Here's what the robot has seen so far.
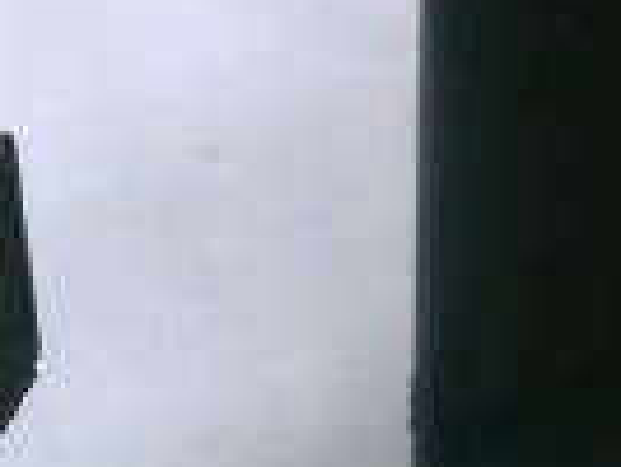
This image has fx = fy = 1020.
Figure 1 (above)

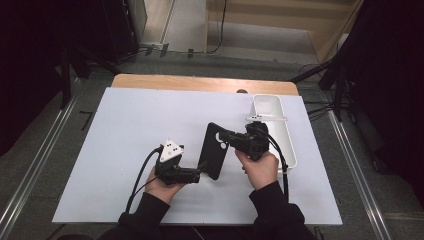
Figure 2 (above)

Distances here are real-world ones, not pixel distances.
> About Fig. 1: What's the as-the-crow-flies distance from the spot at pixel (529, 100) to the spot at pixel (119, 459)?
The distance is about 95 mm.
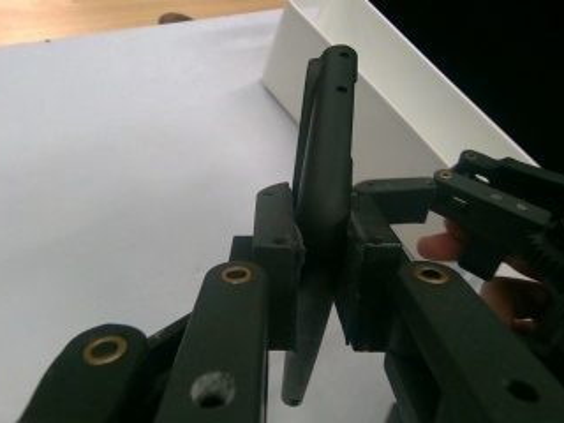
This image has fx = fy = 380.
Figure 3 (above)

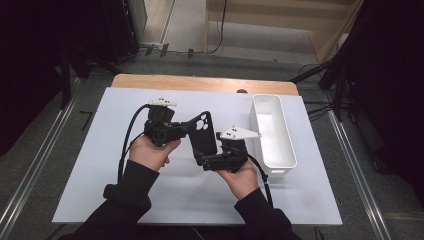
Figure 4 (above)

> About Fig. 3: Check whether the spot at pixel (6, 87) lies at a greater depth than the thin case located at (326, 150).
Yes
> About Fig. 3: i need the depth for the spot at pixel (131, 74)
It's about 344 mm away.
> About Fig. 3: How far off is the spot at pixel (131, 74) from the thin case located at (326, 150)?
My estimate is 307 mm.
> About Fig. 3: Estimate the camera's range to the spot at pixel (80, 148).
Around 288 mm.
